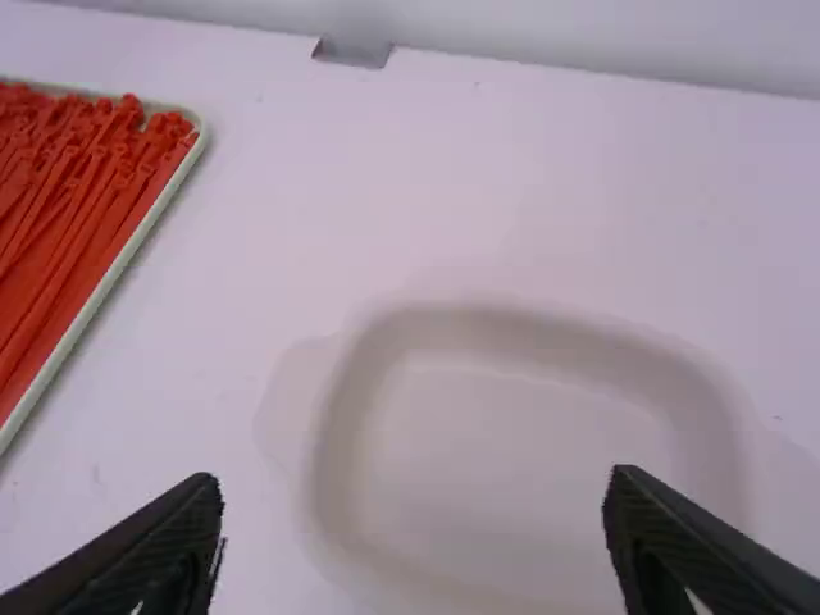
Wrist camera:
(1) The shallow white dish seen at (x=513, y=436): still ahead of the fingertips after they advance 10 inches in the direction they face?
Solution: No
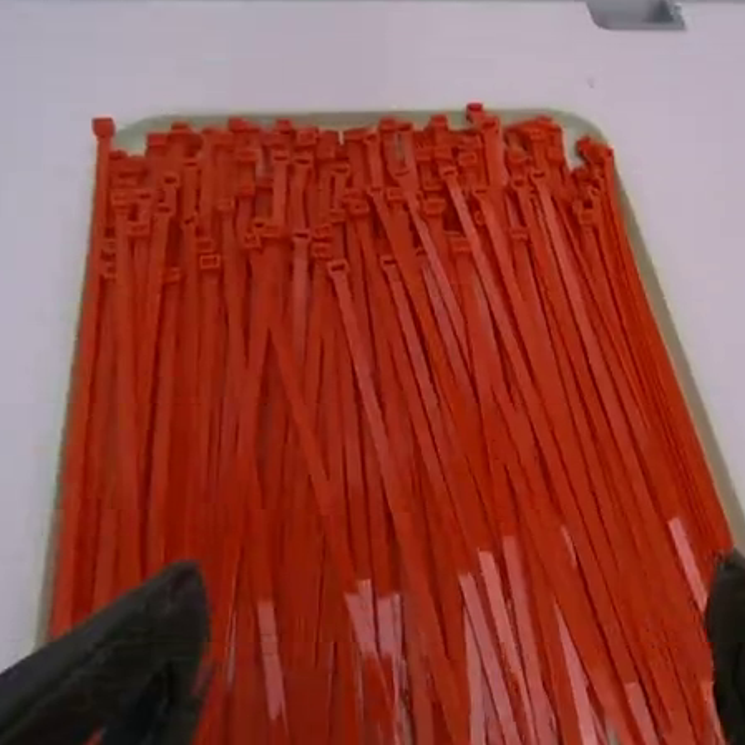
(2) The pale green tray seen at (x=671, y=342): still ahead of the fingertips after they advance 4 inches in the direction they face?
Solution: Yes
